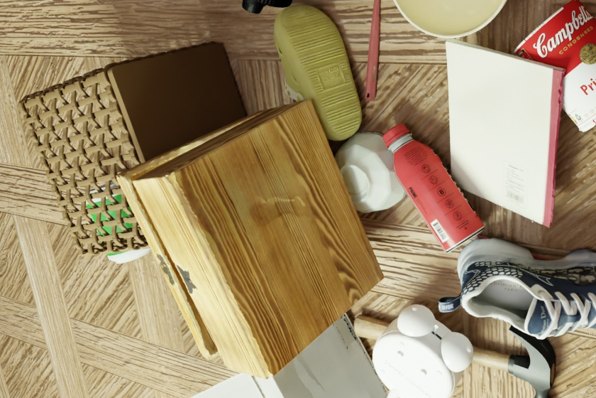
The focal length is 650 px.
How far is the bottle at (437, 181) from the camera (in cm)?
85.5
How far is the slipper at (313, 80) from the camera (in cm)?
89.1
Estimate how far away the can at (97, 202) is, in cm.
118.9
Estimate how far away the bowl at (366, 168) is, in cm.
90.9
